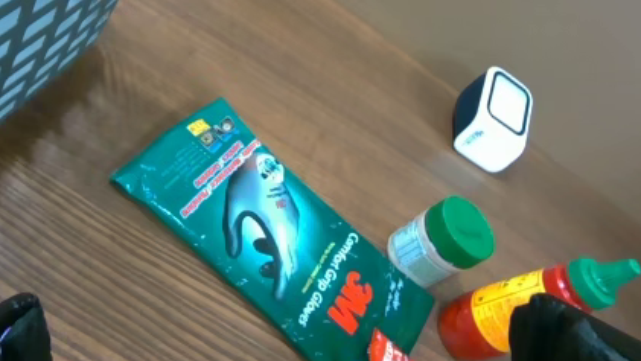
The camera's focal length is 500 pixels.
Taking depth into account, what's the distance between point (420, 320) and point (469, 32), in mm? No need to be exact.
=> 455 mm.
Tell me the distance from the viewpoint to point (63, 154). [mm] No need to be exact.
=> 367 mm.
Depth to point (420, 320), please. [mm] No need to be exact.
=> 478 mm.
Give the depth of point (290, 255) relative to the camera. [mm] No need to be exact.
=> 423 mm.
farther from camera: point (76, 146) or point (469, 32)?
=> Point (469, 32).
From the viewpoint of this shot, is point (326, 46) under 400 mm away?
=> No.
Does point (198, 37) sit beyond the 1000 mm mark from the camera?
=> No.
